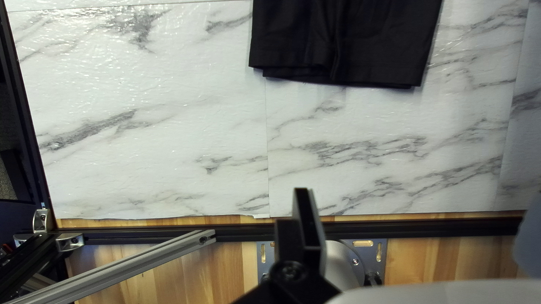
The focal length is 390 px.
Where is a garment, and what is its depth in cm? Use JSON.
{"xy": [327, 40], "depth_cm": 44.6}
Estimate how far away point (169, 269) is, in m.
0.58
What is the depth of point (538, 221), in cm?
13.9
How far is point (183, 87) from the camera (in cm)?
48.4
